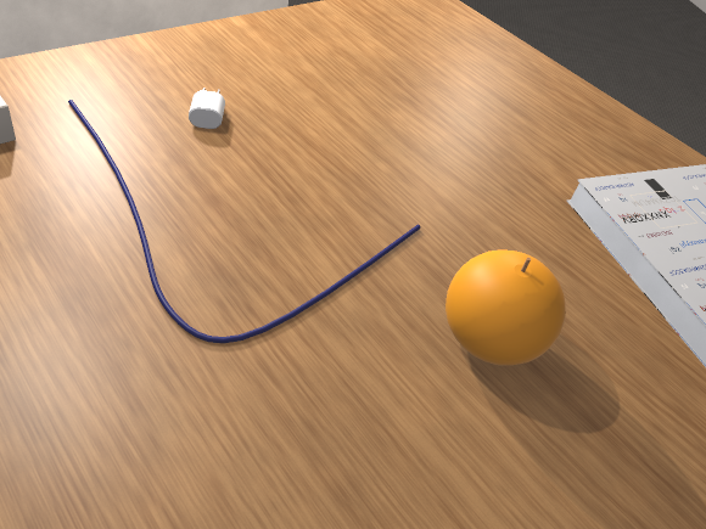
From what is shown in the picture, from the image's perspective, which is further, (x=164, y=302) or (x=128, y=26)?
(x=128, y=26)

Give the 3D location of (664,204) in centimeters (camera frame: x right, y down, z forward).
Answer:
(25.5, -4.9, 54.5)

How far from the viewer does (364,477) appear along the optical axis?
1.184 ft

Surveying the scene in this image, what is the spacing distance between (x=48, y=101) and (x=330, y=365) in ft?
1.11

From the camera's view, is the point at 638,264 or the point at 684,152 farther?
the point at 684,152

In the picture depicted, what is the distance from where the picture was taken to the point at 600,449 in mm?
399

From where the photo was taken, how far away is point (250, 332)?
1.345ft

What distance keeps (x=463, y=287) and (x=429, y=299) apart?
0.06 m

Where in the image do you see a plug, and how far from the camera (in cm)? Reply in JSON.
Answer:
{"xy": [207, 110], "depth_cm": 54.0}

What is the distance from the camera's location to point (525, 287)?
0.39 m

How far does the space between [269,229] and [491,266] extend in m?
0.17

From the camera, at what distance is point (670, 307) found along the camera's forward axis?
48.3 cm

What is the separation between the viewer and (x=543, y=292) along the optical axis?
0.39 metres

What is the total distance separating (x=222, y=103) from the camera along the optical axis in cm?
55.5

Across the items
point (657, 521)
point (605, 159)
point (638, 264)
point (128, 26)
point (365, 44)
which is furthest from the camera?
point (128, 26)

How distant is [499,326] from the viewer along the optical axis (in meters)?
0.39

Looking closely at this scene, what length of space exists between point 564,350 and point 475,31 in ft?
1.52

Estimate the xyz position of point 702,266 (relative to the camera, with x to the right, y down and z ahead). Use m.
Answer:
(0.261, 0.002, 0.498)
